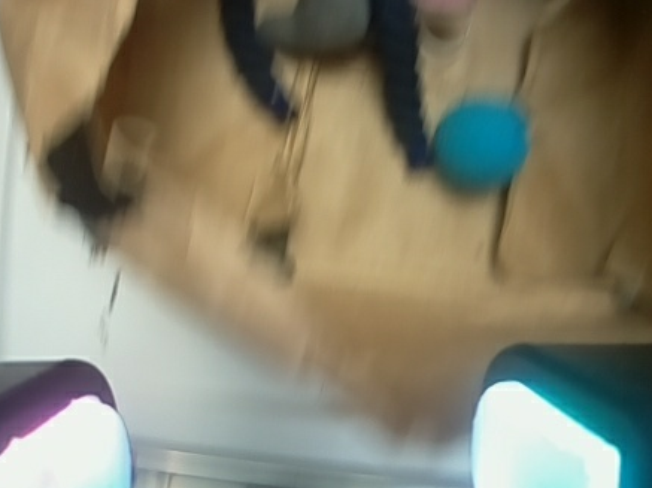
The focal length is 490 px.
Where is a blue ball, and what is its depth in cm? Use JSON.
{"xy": [481, 138], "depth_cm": 20.5}
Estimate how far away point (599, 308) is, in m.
0.216
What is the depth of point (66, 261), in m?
0.249
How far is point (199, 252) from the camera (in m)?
0.118
